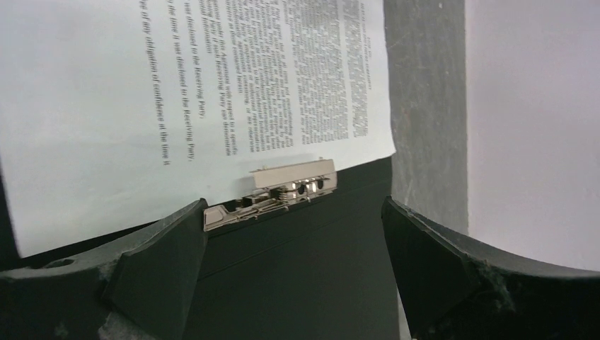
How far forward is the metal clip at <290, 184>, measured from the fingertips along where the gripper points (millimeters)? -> 37 mm
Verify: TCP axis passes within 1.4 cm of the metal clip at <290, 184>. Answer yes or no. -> No
